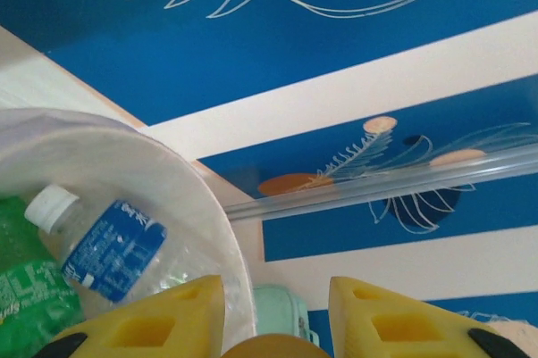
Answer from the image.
the bin @ (207,210) camera distance = 0.287 m
approach-axis distance from the fingertips to the blue-labelled bottle @ (100,245) = 0.116 m
lateral correction for the bin @ (207,210) = left
lateral move to align with the blue-labelled bottle @ (100,245) = 0.116 m to the left
